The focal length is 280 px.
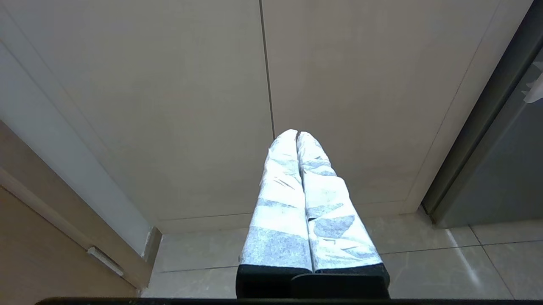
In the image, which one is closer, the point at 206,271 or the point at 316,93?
the point at 316,93

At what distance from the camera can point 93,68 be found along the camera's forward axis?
1.740 ft

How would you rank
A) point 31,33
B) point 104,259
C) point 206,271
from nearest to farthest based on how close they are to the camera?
point 31,33 < point 104,259 < point 206,271

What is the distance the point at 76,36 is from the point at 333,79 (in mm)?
498

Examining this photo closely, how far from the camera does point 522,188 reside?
2.646 feet

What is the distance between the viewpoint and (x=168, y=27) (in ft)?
1.62

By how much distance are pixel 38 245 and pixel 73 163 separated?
0.18 meters

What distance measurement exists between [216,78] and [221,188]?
37.2cm

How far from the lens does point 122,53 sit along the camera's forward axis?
51.7 cm

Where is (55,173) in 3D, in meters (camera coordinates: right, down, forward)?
(-0.431, 0.034, 0.548)

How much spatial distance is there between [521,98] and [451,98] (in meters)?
0.13

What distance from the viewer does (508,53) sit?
1.939 feet

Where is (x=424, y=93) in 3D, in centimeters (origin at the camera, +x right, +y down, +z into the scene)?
(36.0, -14.8, 63.9)

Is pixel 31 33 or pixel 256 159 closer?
pixel 31 33

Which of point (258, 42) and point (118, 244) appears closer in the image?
point (258, 42)

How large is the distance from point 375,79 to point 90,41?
0.57 m

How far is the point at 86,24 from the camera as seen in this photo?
1.554 ft

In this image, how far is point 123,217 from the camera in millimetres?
784

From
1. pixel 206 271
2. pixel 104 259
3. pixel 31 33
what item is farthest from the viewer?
pixel 206 271

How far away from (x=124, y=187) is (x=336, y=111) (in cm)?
62.0

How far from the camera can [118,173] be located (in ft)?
2.44

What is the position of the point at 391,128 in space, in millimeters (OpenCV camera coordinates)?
(316, -73, 712)

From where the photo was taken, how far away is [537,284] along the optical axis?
0.84 metres
